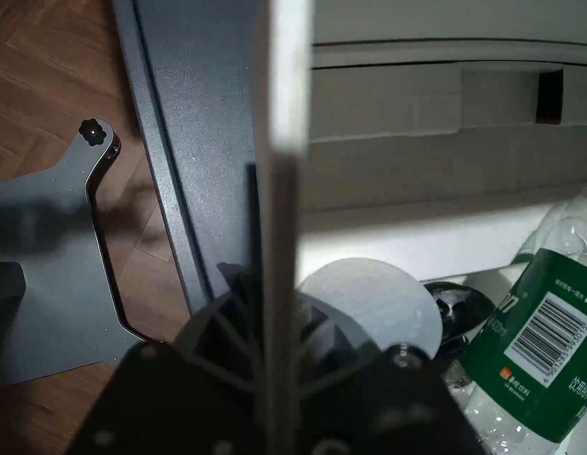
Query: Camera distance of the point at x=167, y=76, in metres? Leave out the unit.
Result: 0.245
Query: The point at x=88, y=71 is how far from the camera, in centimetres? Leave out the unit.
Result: 100.1
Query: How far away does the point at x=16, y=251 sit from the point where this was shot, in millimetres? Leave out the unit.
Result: 832
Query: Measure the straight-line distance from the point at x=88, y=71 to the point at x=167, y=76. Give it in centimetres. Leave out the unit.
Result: 102.5
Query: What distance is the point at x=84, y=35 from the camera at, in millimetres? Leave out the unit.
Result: 1002
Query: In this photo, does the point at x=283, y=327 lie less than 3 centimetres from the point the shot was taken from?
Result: No
